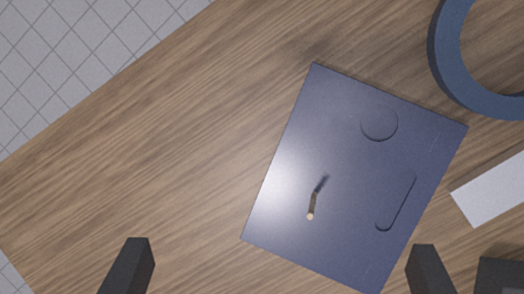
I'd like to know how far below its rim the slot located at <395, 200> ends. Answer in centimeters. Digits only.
0.3

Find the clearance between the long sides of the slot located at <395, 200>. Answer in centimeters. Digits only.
1.3

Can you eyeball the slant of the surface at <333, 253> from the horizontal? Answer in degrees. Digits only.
0

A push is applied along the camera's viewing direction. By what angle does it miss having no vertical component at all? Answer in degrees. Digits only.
74

